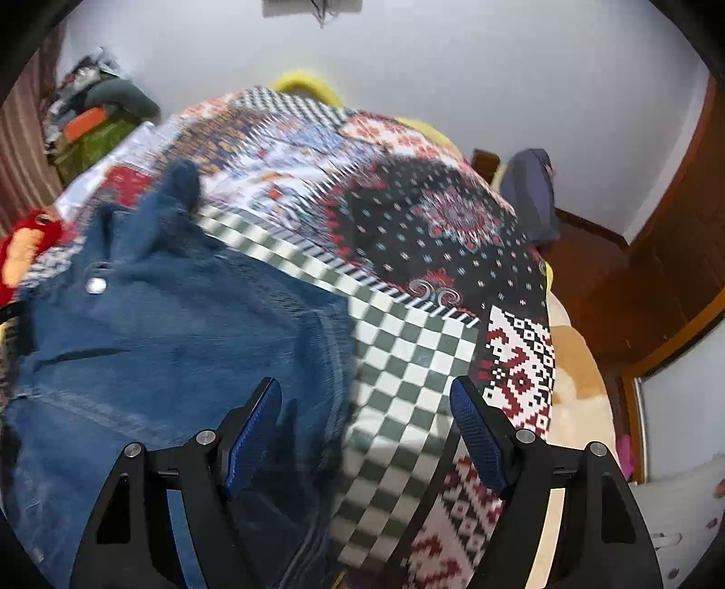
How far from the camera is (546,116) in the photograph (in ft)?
2.782

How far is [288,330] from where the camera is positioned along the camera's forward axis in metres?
0.164

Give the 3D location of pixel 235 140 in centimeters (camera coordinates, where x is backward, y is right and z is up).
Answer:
(-35.2, -20.6, 26.1)

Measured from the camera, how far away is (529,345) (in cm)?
19.5

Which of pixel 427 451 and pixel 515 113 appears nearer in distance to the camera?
pixel 427 451

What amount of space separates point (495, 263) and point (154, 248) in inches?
11.69

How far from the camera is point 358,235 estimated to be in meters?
0.243

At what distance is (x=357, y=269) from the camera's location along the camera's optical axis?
0.226 m

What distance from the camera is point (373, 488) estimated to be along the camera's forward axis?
0.462 ft

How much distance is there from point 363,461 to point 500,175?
4.460ft

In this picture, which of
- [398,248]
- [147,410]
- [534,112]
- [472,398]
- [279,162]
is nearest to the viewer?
[472,398]

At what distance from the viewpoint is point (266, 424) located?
91 millimetres

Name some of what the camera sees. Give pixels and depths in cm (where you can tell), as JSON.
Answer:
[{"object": "wooden door", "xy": [657, 272]}, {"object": "jeans", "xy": [159, 340], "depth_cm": 13.6}, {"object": "dark garment", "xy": [530, 195], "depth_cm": 100.2}, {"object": "bedspread", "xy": [408, 363], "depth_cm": 18.9}]

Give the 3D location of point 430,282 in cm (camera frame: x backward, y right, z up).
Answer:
(-22.8, 5.4, 1.8)

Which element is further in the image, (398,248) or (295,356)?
(398,248)

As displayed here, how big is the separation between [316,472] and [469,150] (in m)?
1.387

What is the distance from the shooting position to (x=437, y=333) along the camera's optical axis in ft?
0.662

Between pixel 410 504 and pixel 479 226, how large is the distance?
0.262 meters
